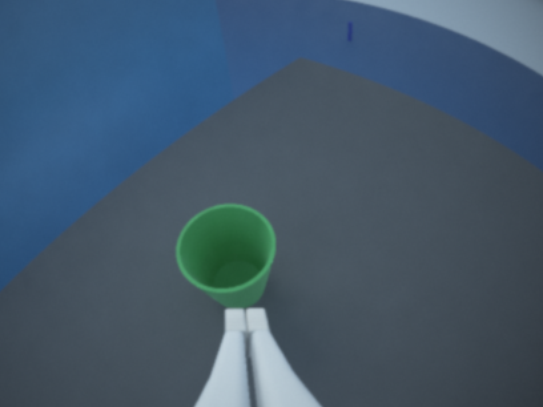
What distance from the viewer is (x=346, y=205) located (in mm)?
352

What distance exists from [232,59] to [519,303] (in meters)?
2.662

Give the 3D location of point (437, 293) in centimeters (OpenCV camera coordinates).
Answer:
(18.8, 9.8, 27.7)

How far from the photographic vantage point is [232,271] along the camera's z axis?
300 millimetres

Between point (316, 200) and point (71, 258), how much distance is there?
332 millimetres

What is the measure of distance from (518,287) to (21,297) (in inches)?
25.80

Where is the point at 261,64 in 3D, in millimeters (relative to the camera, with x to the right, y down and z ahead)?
(-55, -1193, 2288)

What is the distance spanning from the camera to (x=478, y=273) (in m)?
0.285

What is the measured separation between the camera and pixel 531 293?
258 millimetres

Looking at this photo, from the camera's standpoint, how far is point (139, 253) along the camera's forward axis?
0.319 metres

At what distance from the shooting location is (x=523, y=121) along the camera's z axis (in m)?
1.797

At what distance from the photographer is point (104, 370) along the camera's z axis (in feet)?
0.760

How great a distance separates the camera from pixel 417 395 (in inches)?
8.46

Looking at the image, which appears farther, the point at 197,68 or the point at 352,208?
the point at 197,68

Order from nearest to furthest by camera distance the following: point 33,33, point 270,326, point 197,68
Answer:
point 270,326 < point 33,33 < point 197,68

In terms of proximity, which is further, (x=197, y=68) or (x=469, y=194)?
(x=197, y=68)

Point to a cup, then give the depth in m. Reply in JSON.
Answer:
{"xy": [228, 253], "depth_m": 0.296}

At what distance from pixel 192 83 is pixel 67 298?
2.083ft
